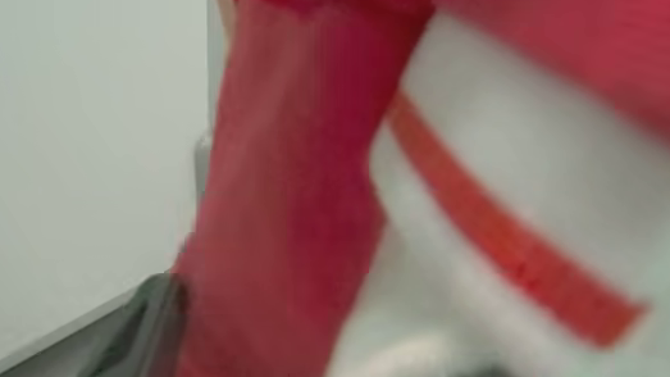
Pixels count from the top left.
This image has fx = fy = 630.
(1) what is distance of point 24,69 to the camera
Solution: 0.539 meters
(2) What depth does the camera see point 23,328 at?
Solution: 0.632 meters
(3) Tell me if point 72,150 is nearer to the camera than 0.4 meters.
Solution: No
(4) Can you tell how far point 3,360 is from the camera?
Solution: 0.624 meters
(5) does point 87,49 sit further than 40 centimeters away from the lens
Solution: Yes
